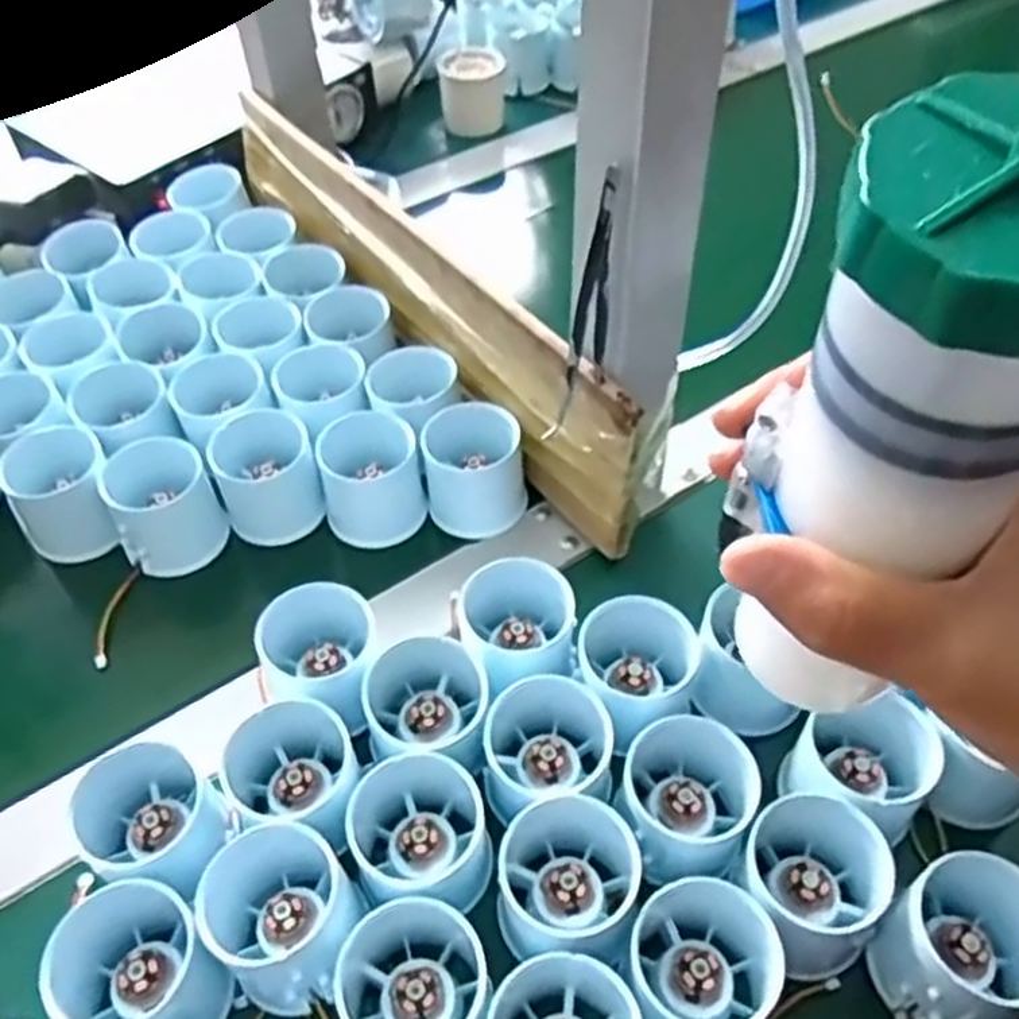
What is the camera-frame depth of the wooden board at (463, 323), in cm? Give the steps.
Edges: (241, 94), (637, 515)
Physical size across the line of sight: about 33.8 cm
Size in the image = sqrt((637 - 241)^2 + (515 - 94)^2) = 578 px
Focal length: about 950 px
Distance = focal length * physical size / size in the image = 950 * 33.8 / 578 = 55.6 cm
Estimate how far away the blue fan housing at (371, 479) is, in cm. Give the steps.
Edges: (371, 409), (371, 550)
Physical size across the line of sight: about 7.6 cm
Size in the image = 550 - 409 = 141 px
Distance = focal length * physical size / size in the image = 950 * 7.6 / 141 = 51.2 cm
